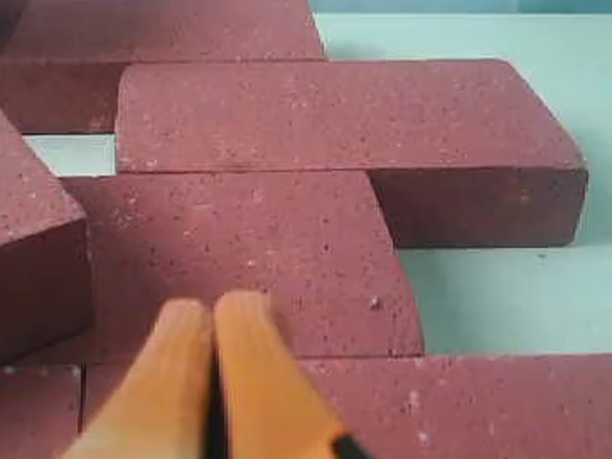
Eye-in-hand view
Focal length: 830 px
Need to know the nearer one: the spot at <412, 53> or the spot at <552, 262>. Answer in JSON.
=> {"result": "spot at <552, 262>"}
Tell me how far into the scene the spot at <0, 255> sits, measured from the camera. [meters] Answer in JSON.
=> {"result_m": 0.263}
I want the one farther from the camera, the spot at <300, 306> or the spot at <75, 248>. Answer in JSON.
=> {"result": "spot at <300, 306>"}
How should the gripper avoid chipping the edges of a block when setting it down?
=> Lower it slowly and gently.
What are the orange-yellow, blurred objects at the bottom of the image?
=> They appear to be the fingers of the gripper.
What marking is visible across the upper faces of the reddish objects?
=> Their upper faces are speckled with small dark and light spots.
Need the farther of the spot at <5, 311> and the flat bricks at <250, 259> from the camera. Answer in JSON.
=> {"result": "flat bricks at <250, 259>"}
